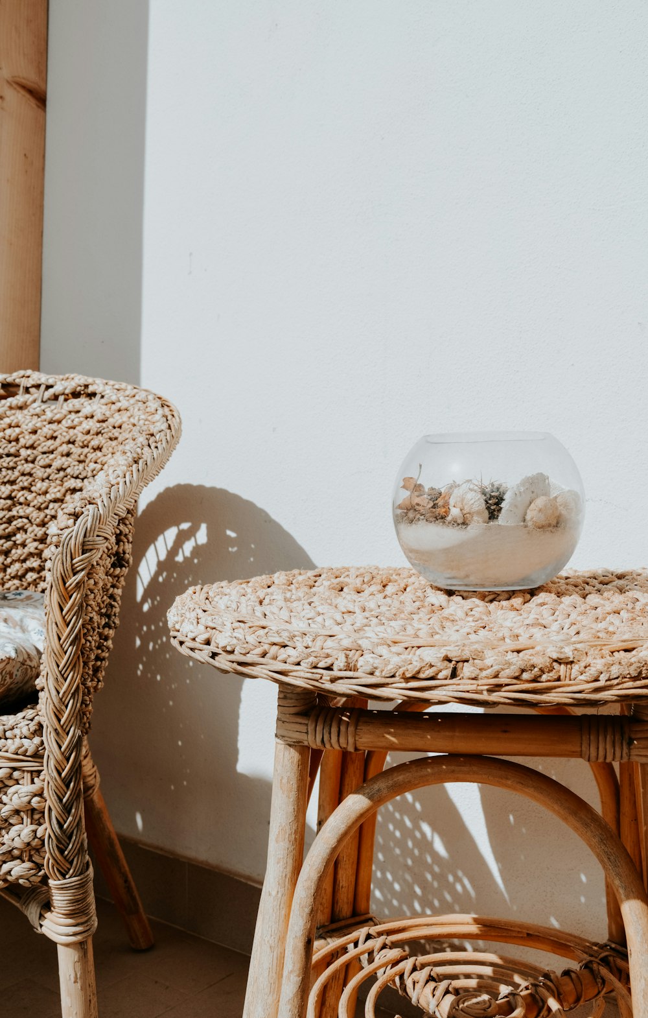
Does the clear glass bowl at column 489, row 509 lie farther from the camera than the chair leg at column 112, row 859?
No.

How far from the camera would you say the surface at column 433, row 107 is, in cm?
150.0 cm.

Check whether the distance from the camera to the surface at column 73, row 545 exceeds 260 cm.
No.

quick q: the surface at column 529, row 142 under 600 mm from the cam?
No.

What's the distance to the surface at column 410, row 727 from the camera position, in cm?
107.3 cm.

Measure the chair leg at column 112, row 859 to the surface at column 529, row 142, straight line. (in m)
1.043 m.

